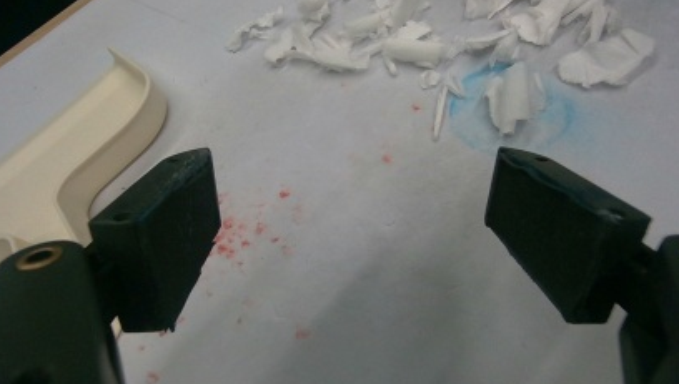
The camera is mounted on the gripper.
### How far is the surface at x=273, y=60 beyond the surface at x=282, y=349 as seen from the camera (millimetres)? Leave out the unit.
86

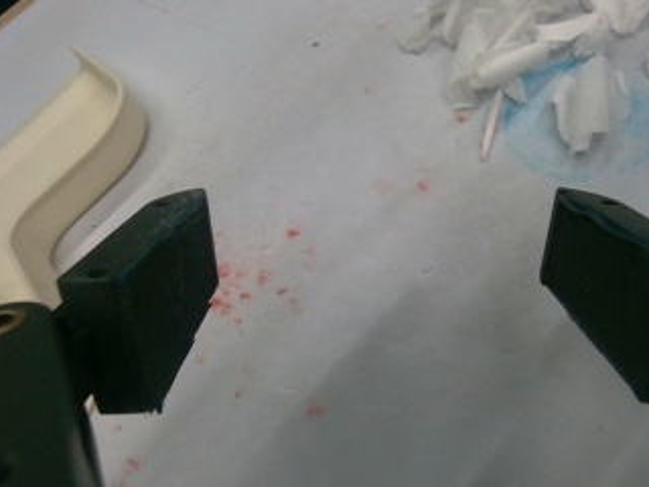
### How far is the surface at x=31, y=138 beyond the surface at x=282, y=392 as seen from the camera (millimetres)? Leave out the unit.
115

